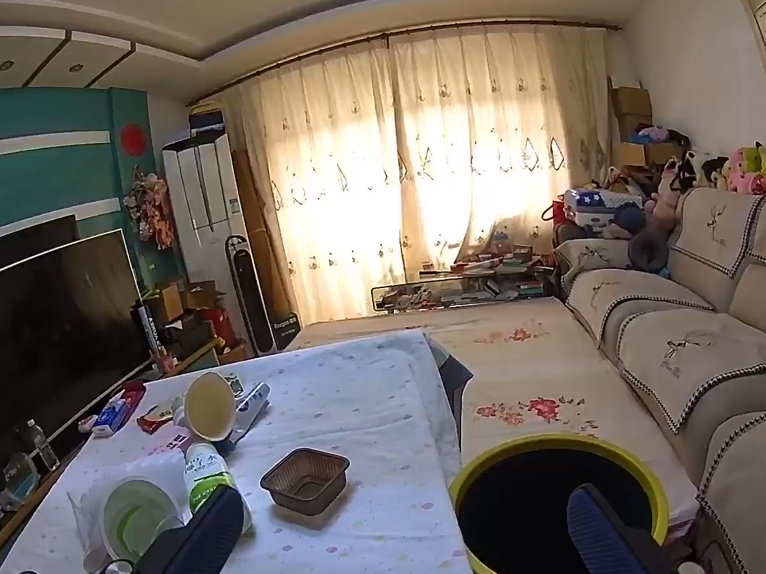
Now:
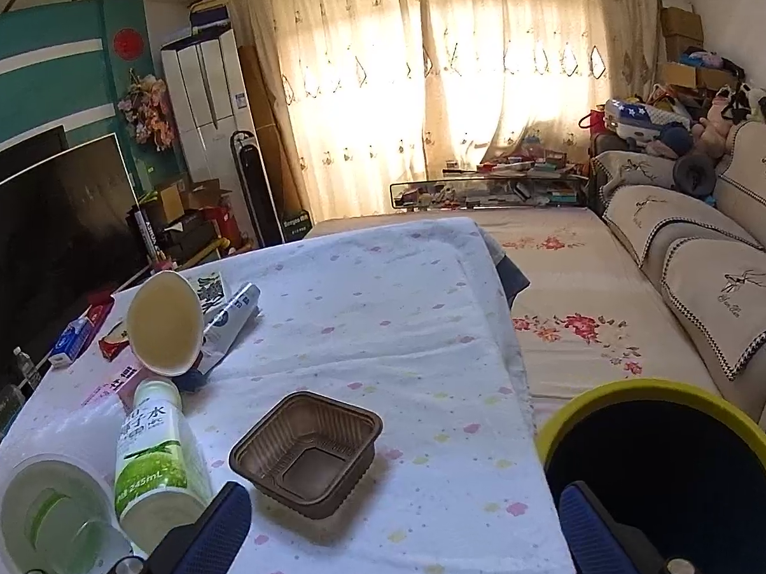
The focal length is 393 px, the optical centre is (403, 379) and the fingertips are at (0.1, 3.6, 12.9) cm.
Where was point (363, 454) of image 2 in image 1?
[338, 477]
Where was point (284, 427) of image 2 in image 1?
[291, 470]
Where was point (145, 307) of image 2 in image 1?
[196, 394]
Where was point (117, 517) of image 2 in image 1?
[191, 512]
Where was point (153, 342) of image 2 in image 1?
[202, 418]
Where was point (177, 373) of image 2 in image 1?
[218, 439]
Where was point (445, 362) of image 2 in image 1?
[392, 432]
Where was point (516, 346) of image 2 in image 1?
[451, 422]
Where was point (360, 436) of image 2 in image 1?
[337, 471]
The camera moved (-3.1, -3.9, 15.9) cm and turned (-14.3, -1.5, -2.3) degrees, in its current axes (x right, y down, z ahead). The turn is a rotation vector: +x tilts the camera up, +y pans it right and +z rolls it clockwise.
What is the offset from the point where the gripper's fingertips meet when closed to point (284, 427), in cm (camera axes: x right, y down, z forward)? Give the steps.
Same point in image 1: (291, 470)
Lens distortion: too large to triangulate
Estimated depth ≈ 23.1 cm
Right of the camera ≈ -7.3 cm
Down from the camera ≈ 2.9 cm
From the fingertips = (right, down, depth) - fingertips = (-7.3, 2.9, 23.1) - (0.1, 3.6, 12.9) = (-7.4, -0.7, 10.2) cm
Between the fingers? no
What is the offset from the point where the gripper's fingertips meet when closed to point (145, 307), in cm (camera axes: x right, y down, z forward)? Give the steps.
Same point in image 1: (196, 394)
Lens distortion: too large to triangulate
Estimated depth ≈ 24.6 cm
Right of the camera ≈ -19.5 cm
Down from the camera ≈ -5.5 cm
From the fingertips = (right, down, depth) - fingertips = (-19.5, -5.5, 24.6) - (0.1, 3.6, 12.9) = (-19.6, -9.1, 11.7) cm
Between the fingers? no
